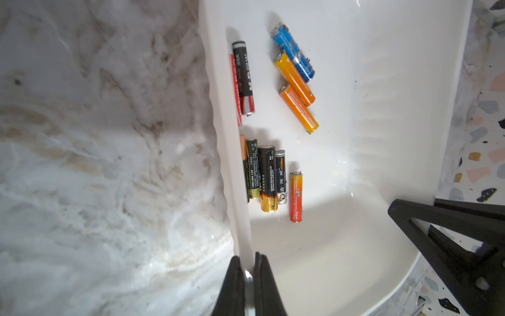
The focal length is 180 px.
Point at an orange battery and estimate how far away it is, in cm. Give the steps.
Pixel: (288, 94)
Opposite edges: (282, 86), (315, 130)
Apparent size = √((315 − 282)² + (130 − 86)²) = 55 px
Physical size ≈ 4.7 cm
Distance from the camera = focal length × physical size / apparent size = 180 × 4.7 / 55 = 15.4 cm
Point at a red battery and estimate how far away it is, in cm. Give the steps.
Pixel: (295, 176)
Opposite edges: (296, 172), (296, 222)
Apparent size = 222 − 172 = 50 px
Physical size ≈ 4.8 cm
Distance from the camera = focal length × physical size / apparent size = 180 × 4.8 / 50 = 17.3 cm
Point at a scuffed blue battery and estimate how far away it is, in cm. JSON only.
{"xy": [281, 35], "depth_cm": 13.2}
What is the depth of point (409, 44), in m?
0.143
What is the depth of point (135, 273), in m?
0.143
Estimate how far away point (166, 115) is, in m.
0.130
